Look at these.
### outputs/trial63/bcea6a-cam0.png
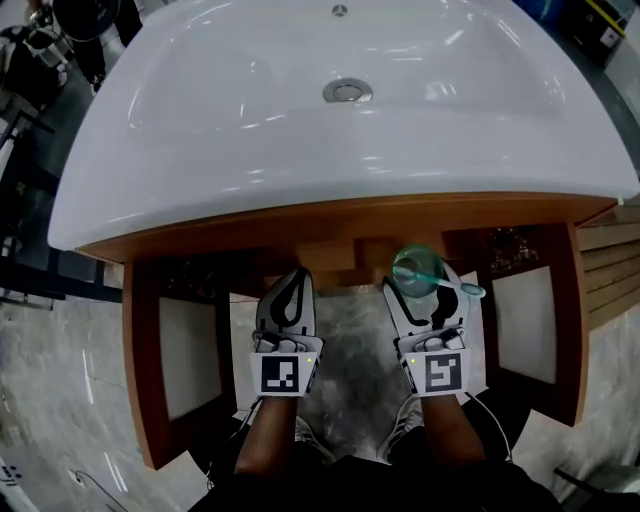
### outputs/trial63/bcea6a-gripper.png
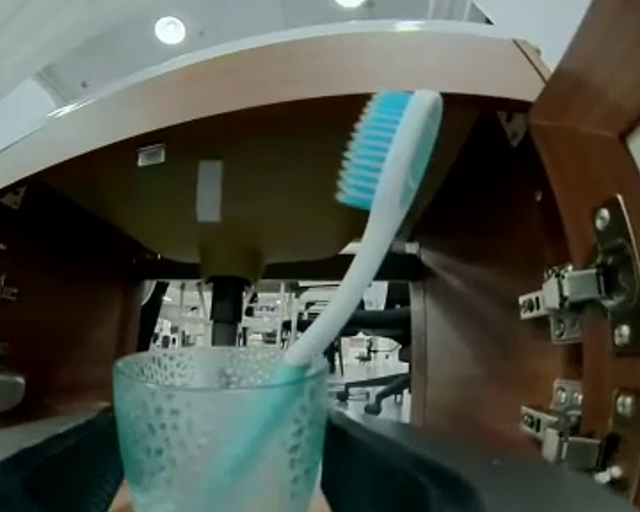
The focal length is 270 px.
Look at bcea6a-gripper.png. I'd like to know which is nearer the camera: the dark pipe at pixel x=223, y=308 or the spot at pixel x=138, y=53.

dark pipe at pixel x=223, y=308

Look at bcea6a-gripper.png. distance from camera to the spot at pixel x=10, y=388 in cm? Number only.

8.1

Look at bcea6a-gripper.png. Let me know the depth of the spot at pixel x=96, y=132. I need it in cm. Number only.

15.5

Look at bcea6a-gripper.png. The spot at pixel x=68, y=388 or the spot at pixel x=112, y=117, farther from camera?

spot at pixel x=68, y=388

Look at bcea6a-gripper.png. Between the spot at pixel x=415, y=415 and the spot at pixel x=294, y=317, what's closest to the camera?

spot at pixel x=415, y=415

